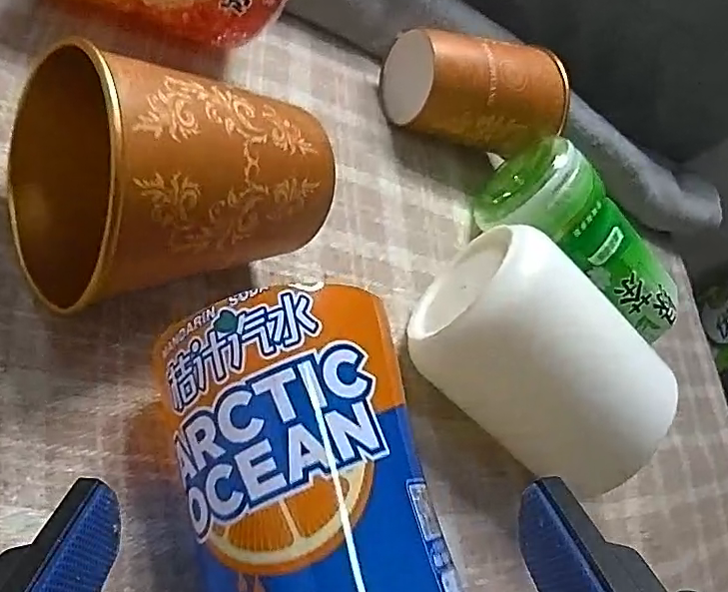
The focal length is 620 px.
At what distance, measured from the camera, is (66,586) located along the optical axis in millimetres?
84

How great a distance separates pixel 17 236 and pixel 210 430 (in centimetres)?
8.4

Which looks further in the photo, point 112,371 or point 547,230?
point 547,230

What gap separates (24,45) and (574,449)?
25.9 centimetres

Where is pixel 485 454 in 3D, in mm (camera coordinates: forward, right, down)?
(246, 51, 65)

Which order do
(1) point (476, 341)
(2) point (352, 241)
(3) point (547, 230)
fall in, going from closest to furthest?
(1) point (476, 341)
(2) point (352, 241)
(3) point (547, 230)

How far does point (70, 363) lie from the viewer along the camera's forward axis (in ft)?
0.52

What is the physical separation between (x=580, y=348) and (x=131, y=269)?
0.15 m

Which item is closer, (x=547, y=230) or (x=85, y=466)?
(x=85, y=466)

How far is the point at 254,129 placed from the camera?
158 millimetres

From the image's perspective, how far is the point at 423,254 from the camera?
28.4cm

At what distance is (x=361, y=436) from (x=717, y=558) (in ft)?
1.17

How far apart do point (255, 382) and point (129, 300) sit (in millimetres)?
71

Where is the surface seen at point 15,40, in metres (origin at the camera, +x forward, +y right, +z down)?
(0.193, -0.130, -0.100)

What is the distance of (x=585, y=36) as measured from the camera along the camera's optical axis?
1.301 feet

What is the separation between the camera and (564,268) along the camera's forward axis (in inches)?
8.43

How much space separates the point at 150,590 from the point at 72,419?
0.168ft

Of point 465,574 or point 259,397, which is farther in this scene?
point 465,574

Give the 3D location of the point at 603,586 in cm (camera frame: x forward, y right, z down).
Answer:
(8.2, 3.8, 4.4)

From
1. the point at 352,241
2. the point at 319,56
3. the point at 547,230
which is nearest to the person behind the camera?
the point at 352,241

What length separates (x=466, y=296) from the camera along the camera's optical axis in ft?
0.71

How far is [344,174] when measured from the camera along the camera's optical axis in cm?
27.5

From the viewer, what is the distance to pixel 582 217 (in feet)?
0.92
